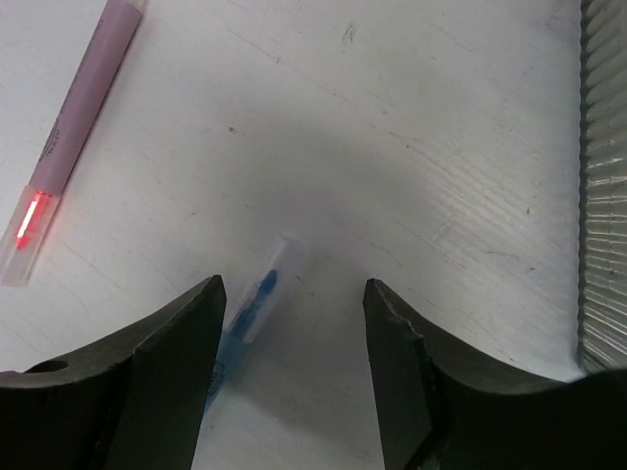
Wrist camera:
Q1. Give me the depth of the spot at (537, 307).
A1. About 13.7 cm.

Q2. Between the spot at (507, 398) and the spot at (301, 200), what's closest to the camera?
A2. The spot at (507, 398), by the look of it.

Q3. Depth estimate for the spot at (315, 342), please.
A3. Approximately 15.0 cm.

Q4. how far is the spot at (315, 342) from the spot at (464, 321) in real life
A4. 4.9 cm or so.

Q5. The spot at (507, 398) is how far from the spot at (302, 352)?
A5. The distance is about 11.3 cm.

